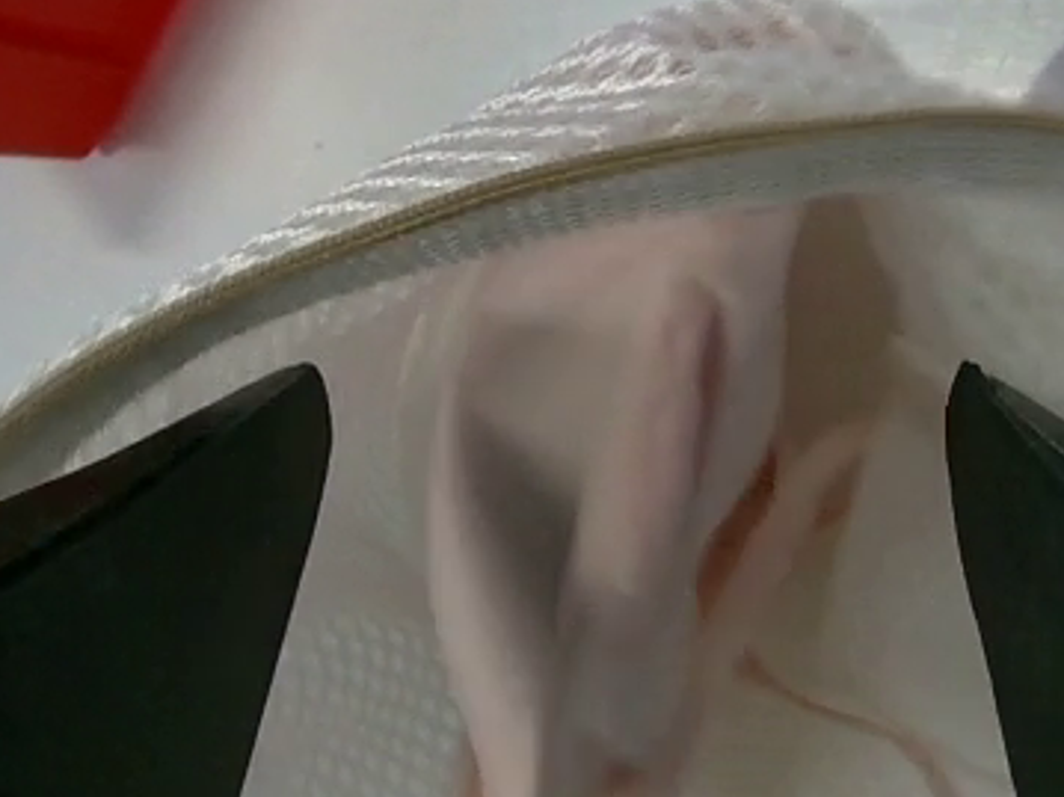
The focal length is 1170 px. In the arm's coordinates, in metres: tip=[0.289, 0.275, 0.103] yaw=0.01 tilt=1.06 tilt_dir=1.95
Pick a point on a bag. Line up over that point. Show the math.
Bag: at (902, 226)
Going straight down, the gripper lands at: (877, 386)
Error right in the picture: about 0.008 m
Error up in the picture: about 0.029 m
Picture right, in the arm's axes = (cos(yaw), sin(yaw)) = (cos(0.01), sin(0.01)) = (1.000, 0.010)
Picture up, in the arm's axes = (-sin(yaw), cos(yaw)) = (-0.010, 1.000)
Move = error right * picture right + error up * picture up = 0.008 * (1.000, 0.010) + 0.029 * (-0.010, 1.000) = (0.008, 0.029) m
Goal = tip + move = (0.289, 0.275) + (0.008, 0.029) = (0.297, 0.304) m
Distance to move = sqrt(0.008^2 + 0.029^2) = 0.030 m
Lined up to begin with (within 0.02 m)? 0.030 >= 0.02, so no
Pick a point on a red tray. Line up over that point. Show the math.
Red tray: at (1, 28)
Going straight down, the gripper lands at: (877, 386)
Error right in the picture: about -0.234 m
Error up in the picture: about 0.093 m
Picture right, in the arm's axes = (cos(yaw), sin(yaw)) = (cos(0.01), sin(0.01)) = (1.000, 0.010)
Picture up, in the arm's axes = (-sin(yaw), cos(yaw)) = (-0.010, 1.000)
Move = error right * picture right + error up * picture up = -0.234 * (1.000, 0.010) + 0.093 * (-0.010, 1.000) = (-0.235, 0.091) m
Goal = tip + move = (0.289, 0.275) + (-0.235, 0.091) = (0.054, 0.366) m
Distance to move = sqrt((-0.235)^2 + 0.091^2) = 0.252 m
Lined up to begin with (within 0.02 m)? 0.252 >= 0.02, so no
